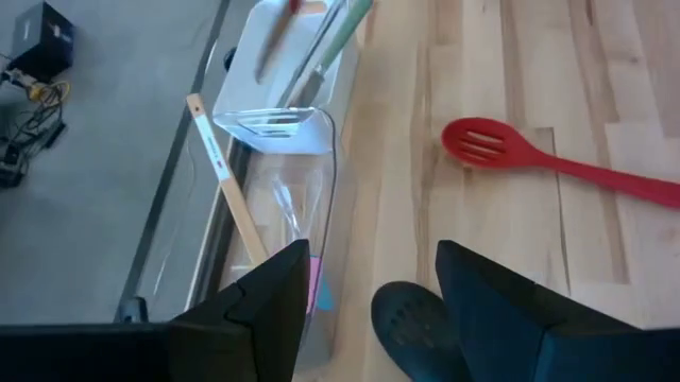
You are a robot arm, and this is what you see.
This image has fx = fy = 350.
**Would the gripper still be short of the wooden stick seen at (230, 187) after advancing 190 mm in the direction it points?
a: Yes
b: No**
a

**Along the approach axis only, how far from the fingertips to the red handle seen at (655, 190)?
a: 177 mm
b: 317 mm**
a

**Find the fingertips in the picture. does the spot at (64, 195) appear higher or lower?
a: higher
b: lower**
a

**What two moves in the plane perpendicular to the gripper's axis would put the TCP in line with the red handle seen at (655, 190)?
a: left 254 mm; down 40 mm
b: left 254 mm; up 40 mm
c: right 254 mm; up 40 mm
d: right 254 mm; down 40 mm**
d

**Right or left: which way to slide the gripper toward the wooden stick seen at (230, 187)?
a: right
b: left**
b

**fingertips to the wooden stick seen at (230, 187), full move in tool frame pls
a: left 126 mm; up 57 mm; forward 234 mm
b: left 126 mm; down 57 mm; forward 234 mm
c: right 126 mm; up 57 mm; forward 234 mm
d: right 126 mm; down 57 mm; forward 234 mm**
b

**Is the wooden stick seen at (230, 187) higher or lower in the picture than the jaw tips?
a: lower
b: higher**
b

